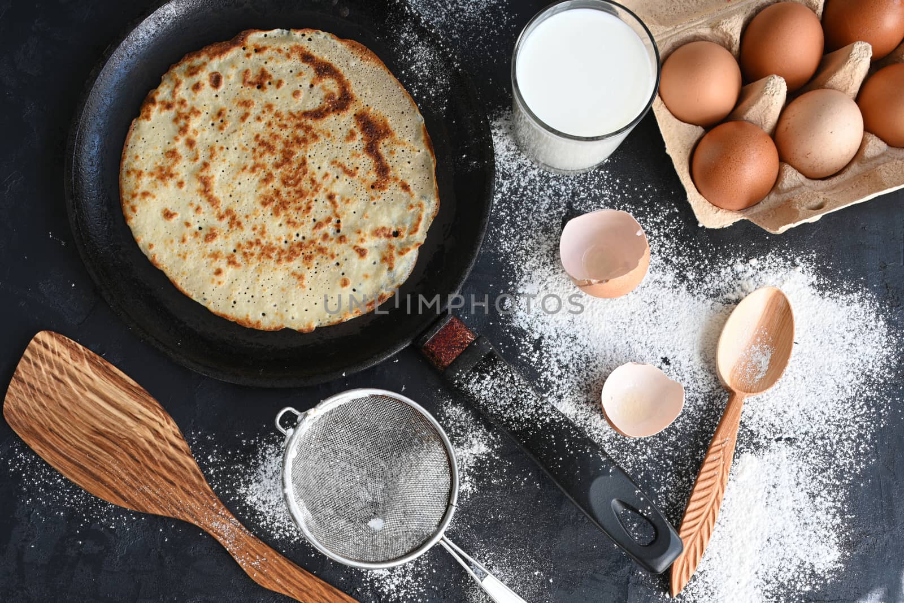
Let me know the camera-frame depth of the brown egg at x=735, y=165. 39.0cm
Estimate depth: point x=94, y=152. 41.4cm
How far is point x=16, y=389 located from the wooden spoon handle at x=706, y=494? 37.3cm
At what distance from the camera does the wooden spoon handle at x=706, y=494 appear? 41.9cm
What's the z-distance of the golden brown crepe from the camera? 41.5cm
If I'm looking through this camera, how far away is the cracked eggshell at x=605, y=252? 42.4cm
